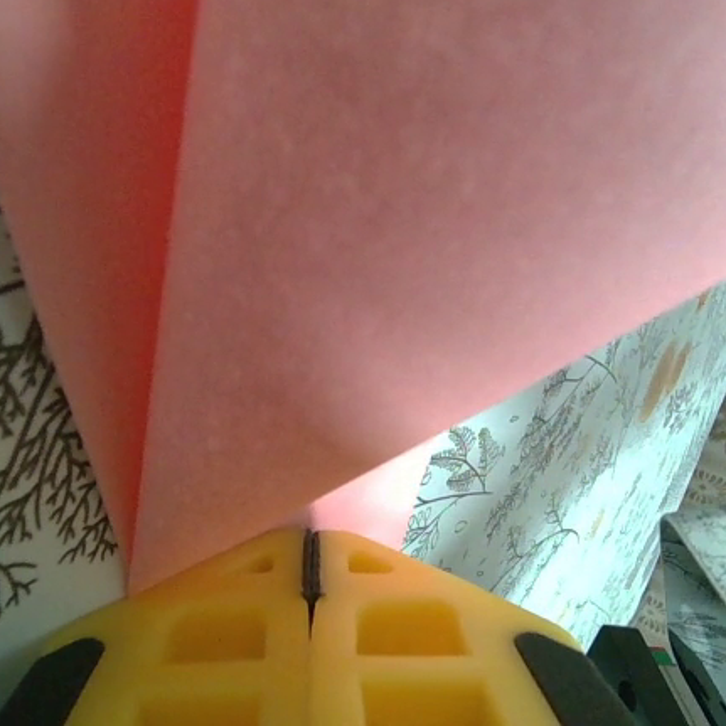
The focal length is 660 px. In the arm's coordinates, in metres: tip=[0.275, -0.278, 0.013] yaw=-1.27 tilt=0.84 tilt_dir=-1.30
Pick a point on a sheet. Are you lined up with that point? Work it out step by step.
Sheet: at (457, 170)
Spot straight below the gripper: (291, 552)
Gap right in the image: about 0.003 m
Gap up in the image: about 0.058 m
Image right, in the arm's axes = (cos(yaw), sin(yaw)) = (cos(-1.27), sin(-1.27)) = (0.296, -0.955)
Image up, in the arm's axes = (-sin(yaw), cos(yaw)) = (0.955, 0.296)
Move = gap right * image right + gap up * image up = 0.003 * (0.296, -0.955) + 0.058 * (0.955, 0.296) = (0.056, 0.014) m
Goal = tip + move = (0.275, -0.278) + (0.056, 0.014) = (0.331, -0.264) m
Length of the move = sqrt(0.056^2 + 0.014^2) = 0.058 m
Lined up (within 0.02 m)? 0.058 >= 0.02, so no
